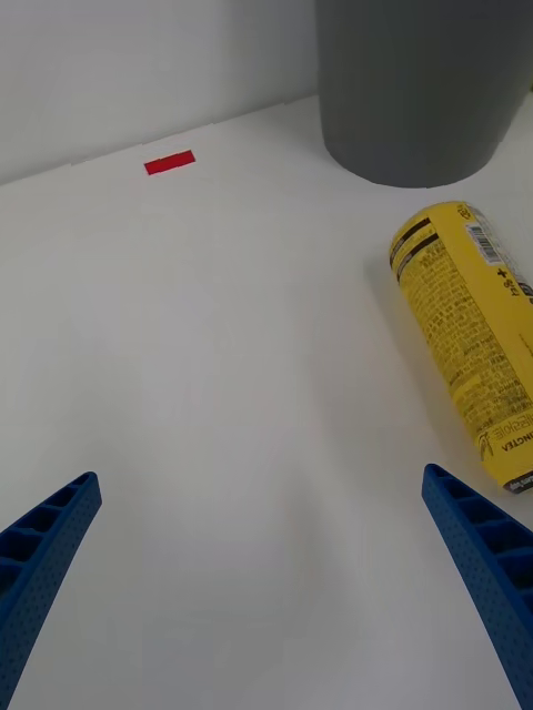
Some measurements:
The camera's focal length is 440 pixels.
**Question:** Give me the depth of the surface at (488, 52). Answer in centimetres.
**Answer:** 26.8 centimetres

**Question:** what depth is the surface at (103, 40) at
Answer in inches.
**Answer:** 13.7 inches

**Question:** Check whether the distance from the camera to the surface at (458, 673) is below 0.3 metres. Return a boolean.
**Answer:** true

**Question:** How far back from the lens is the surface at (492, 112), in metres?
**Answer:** 0.313 metres

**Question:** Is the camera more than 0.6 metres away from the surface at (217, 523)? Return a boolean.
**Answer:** false

